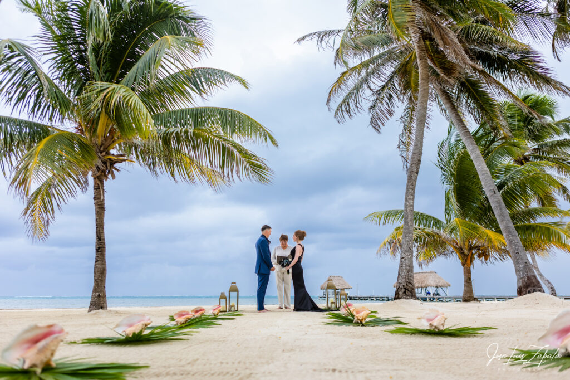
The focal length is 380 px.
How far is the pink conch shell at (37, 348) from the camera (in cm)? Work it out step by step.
Edges: (1, 357), (65, 331)
True size ≈ 28.5 cm
Size in the image = sqrt((65 - 1)^2 + (357 - 331)^2) = 69 px
Depth = focal length * true size / size in the image = 380 * 28.5 / 69 = 157.0 cm
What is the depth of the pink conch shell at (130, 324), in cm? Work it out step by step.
Edges: (114, 330), (151, 320)
True size ≈ 26.9 cm
Size in the image = sqrt((151 - 114)^2 + (330 - 320)^2) = 38 px
Depth = focal length * true size / size in the image = 380 * 26.9 / 38 = 269.0 cm
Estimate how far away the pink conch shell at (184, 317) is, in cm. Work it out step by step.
Edges: (175, 322), (192, 313)
True size ≈ 18.9 cm
Size in the image = sqrt((192 - 175)^2 + (322 - 313)^2) = 19 px
Depth = focal length * true size / size in the image = 380 * 18.9 / 19 = 378.0 cm
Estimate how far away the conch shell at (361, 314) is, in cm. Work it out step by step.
Edges: (352, 312), (370, 312)
True size ≈ 17.9 cm
Size in the image = 370 - 352 = 18 px
Depth = focal length * true size / size in the image = 380 * 17.9 / 18 = 377.9 cm
